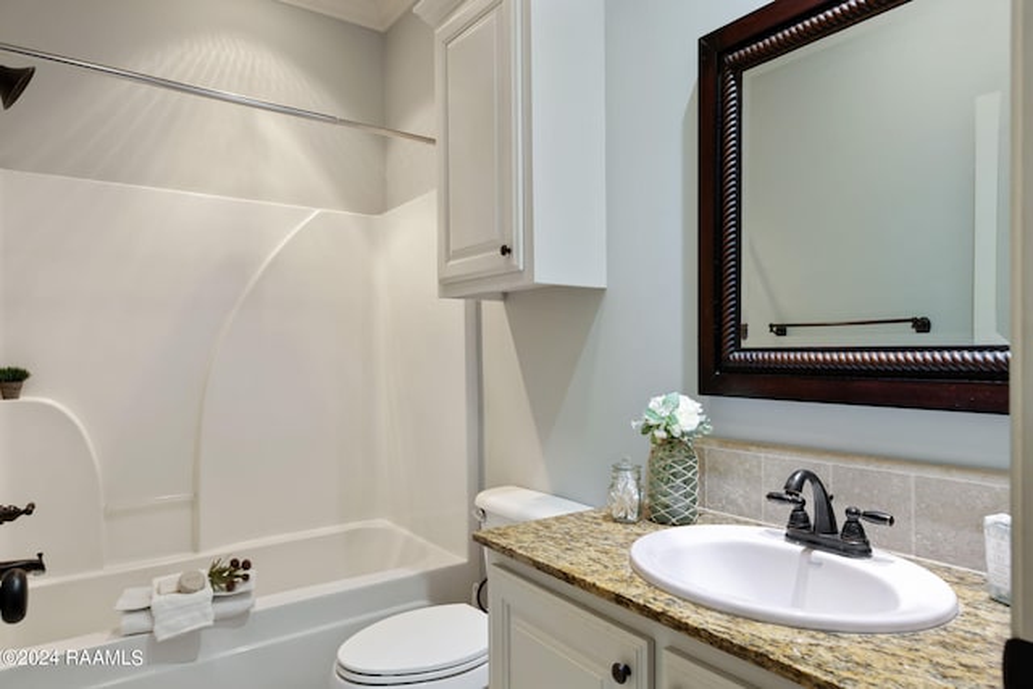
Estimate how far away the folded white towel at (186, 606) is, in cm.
177.0
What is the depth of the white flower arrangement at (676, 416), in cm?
136.6
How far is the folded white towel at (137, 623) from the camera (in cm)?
173.5
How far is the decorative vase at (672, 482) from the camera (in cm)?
137.2
